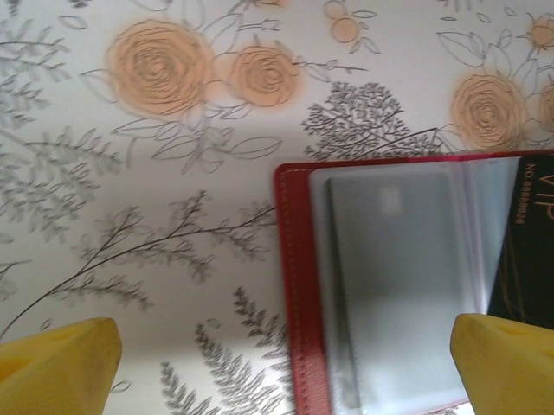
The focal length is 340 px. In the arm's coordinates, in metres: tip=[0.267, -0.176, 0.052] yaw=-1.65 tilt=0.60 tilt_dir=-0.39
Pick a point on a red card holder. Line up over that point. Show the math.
Red card holder: at (291, 179)
Where the gripper would land: (265, 307)
Error right in the image ≈ 0.011 m
Error up in the image ≈ 0.050 m
Image right, in the arm's axes = (cos(yaw), sin(yaw)) = (cos(-1.65), sin(-1.65)) = (-0.079, -0.997)
Image up, in the arm's axes = (-sin(yaw), cos(yaw)) = (0.997, -0.079)
Move = error right · image right + error up · image up = 0.011 · (-0.079, -0.997) + 0.050 · (0.997, -0.079) = (0.049, -0.015) m
New position = tip + move = (0.267, -0.176) + (0.049, -0.015) = (0.316, -0.191) m
Distance to move = √(0.049² + (-0.015)²) = 0.051 m
Lined up to begin with (within 0.02 m)? 0.051 ≥ 0.02, so no
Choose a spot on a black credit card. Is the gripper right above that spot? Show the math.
Black credit card: at (522, 297)
Where the gripper would land: (265, 307)
Error right in the image ≈ 0.105 m
Error up in the image ≈ 0.000 m
Image right, in the arm's axes = (cos(yaw), sin(yaw)) = (cos(-1.65), sin(-1.65)) = (-0.079, -0.997)
Image up, in the arm's axes = (-sin(yaw), cos(yaw)) = (0.997, -0.079)
Move = error right · image right + error up · image up = 0.105 · (-0.079, -0.997) + 0.000 · (0.997, -0.079) = (-0.008, -0.105) m
New position = tip + move = (0.267, -0.176) + (-0.008, -0.105) = (0.259, -0.281) m
Distance to move = √((-0.008)² + (-0.105)²) = 0.105 m
Lined up (within 0.02 m)? 0.105 ≥ 0.02, so no
